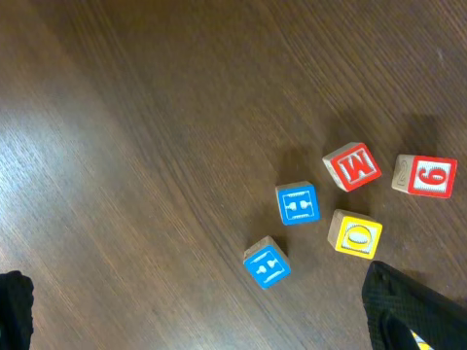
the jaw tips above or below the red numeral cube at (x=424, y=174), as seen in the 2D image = below
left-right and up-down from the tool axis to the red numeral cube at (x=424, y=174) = right 0.182 meters, then down 0.033 meters
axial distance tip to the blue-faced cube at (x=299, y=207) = 0.154 meters
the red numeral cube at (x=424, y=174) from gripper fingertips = 0.235 meters
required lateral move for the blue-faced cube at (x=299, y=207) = right
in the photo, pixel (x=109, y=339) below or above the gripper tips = below
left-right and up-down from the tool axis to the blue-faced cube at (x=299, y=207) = right 0.092 meters, then down 0.067 meters
